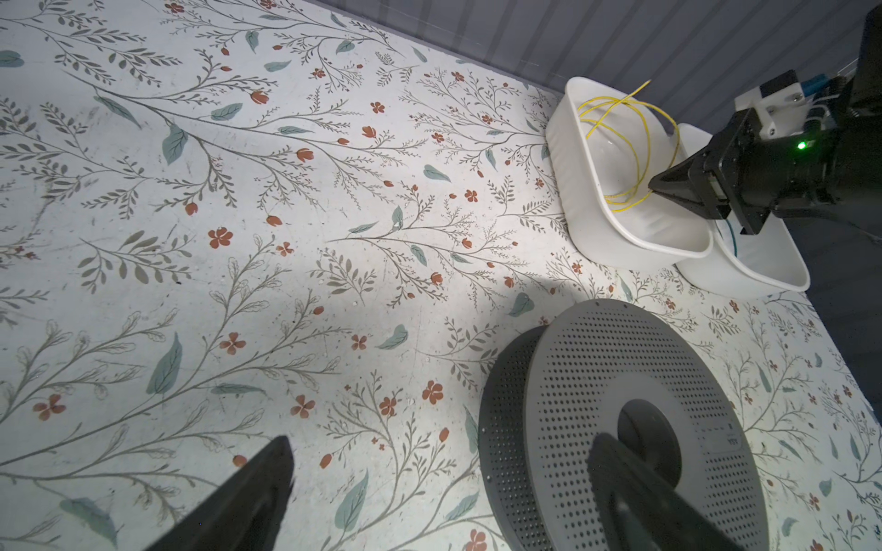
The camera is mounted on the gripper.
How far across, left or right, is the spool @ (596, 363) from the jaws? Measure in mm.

114 mm to the right

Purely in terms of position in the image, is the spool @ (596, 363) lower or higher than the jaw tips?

higher

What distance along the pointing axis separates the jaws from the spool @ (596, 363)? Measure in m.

about 0.110 m

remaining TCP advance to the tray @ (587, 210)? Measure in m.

about 0.262 m

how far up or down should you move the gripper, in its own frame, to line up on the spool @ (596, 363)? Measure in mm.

65 mm down

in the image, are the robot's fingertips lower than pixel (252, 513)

no

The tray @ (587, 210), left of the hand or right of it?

right

